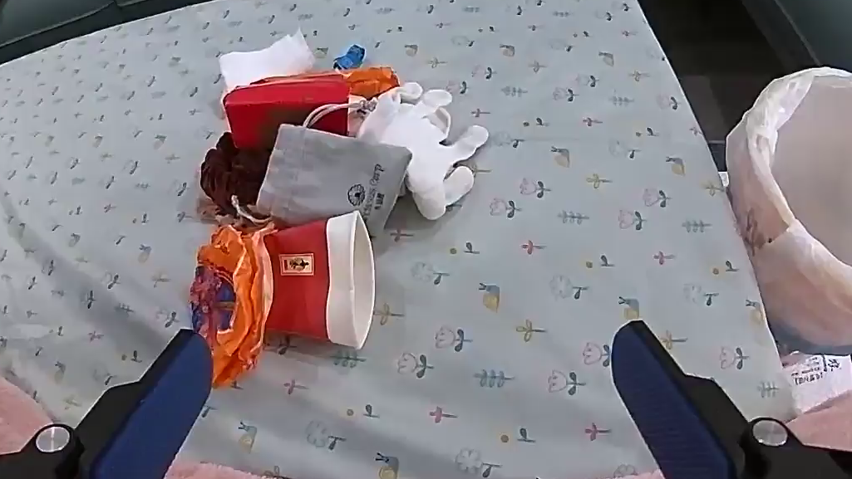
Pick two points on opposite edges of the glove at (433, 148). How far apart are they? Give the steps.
Actual span ~ 10.4 cm
Endpoints: (386, 92), (469, 190)
Span in the image = sqrt((469 - 386)**2 + (190 - 92)**2) = 128 px
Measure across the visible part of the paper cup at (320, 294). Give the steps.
Actual span ~ 8.2 cm
Endpoints: (317, 221), (322, 342)
Span in the image = sqrt((322 - 317)**2 + (342 - 221)**2) = 121 px
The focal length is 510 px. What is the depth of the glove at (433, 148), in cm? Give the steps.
Distance = focal length * actual span / span in the image = 510 * 10.4 / 128 = 41.4 cm
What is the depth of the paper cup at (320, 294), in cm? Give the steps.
Distance = focal length * actual span / span in the image = 510 * 8.2 / 121 = 34.6 cm
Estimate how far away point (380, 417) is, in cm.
30.3
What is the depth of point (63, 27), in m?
1.030
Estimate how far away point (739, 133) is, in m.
0.368
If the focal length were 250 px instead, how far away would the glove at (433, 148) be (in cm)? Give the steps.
Distance = focal length * actual span / span in the image = 250 * 10.4 / 128 = 20.3 cm
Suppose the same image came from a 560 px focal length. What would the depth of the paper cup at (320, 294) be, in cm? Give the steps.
Distance = focal length * actual span / span in the image = 560 * 8.2 / 121 = 38.0 cm
